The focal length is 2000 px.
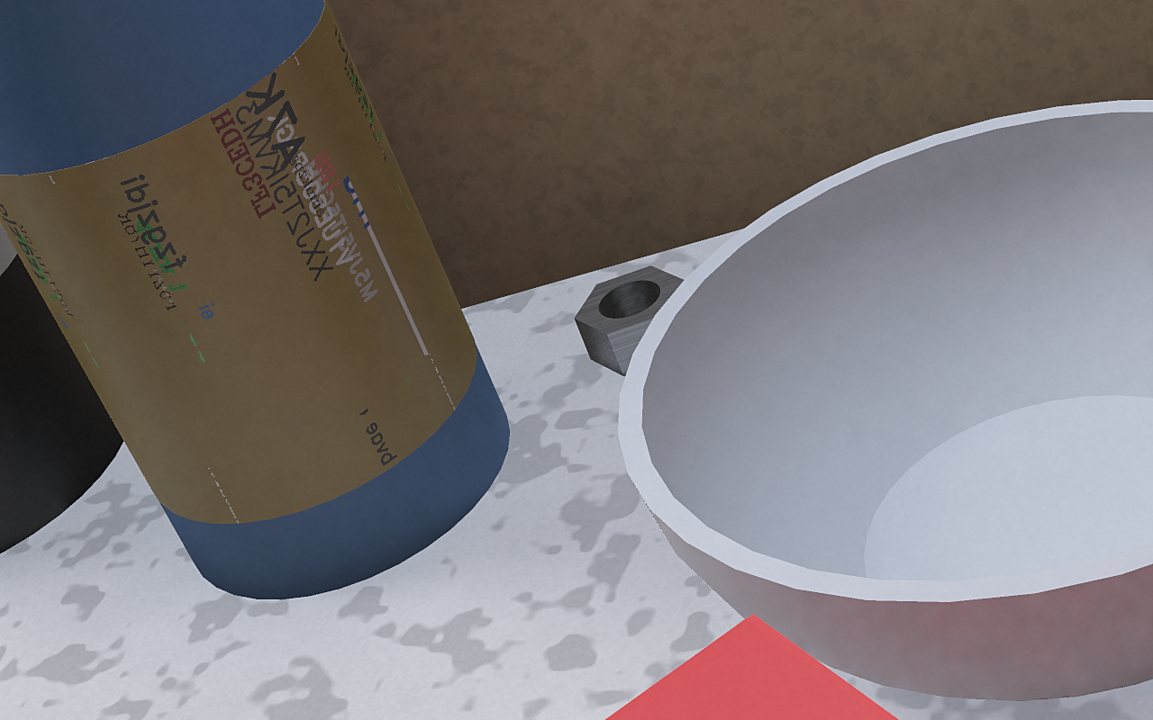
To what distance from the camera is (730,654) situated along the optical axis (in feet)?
0.536

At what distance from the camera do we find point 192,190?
257 millimetres

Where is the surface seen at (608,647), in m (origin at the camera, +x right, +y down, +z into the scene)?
(0.004, 0.038, 0.261)

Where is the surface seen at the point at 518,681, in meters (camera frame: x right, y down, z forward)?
(-0.008, 0.042, 0.262)

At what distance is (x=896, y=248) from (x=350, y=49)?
0.100m

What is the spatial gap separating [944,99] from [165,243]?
0.437 ft

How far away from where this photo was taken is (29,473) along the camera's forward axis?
0.331 metres

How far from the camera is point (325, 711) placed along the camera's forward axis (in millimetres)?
270

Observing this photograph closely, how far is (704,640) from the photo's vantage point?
256mm

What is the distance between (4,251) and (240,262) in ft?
0.258

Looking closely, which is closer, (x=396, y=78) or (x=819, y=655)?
(x=819, y=655)

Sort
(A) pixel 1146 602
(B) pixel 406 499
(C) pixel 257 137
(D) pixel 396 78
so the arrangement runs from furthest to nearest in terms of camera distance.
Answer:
(D) pixel 396 78 > (B) pixel 406 499 > (C) pixel 257 137 > (A) pixel 1146 602

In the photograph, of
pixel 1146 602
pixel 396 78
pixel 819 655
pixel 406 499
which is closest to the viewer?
pixel 1146 602

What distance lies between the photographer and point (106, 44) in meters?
0.247

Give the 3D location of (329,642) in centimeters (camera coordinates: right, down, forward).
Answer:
(-3.5, 4.0, 28.2)

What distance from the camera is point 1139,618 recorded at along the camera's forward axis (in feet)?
0.635

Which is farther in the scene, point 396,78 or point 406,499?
point 396,78

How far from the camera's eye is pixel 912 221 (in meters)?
0.271

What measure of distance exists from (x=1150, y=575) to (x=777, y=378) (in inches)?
3.23

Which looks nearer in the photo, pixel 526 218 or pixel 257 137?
pixel 257 137

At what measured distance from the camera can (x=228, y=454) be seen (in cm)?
27.9

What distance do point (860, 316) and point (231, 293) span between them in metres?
0.084

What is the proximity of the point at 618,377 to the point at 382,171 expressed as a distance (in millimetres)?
56
